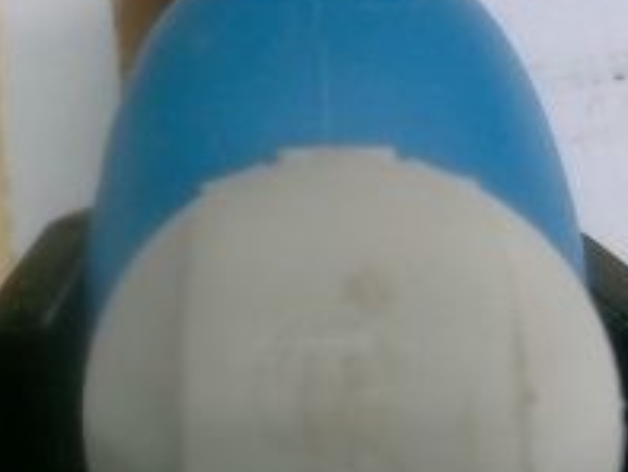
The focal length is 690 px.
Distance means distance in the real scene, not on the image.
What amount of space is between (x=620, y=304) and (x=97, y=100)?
1.261ft

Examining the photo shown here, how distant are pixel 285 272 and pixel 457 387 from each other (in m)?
0.017

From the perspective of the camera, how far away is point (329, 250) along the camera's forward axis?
62 millimetres

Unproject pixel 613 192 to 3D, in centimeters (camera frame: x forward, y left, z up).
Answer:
(41.1, -16.8, 2.5)

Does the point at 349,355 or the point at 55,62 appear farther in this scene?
the point at 55,62

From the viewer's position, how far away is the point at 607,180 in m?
0.411

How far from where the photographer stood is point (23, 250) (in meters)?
0.417

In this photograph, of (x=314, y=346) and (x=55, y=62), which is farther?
(x=55, y=62)

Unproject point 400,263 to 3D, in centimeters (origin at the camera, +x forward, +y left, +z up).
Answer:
(6.2, -0.7, -0.2)

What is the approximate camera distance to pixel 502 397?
0.191 ft

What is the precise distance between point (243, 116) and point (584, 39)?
0.390m

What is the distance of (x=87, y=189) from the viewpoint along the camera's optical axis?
415 mm

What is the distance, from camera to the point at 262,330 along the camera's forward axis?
5.8cm

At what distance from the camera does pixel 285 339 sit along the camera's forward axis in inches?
2.27

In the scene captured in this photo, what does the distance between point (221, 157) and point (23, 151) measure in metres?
0.391

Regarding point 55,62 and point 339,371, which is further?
point 55,62

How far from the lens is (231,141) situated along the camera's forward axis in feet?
0.229

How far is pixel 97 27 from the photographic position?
0.416 m

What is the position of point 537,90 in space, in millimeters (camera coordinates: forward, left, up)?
(411, -126, 83)
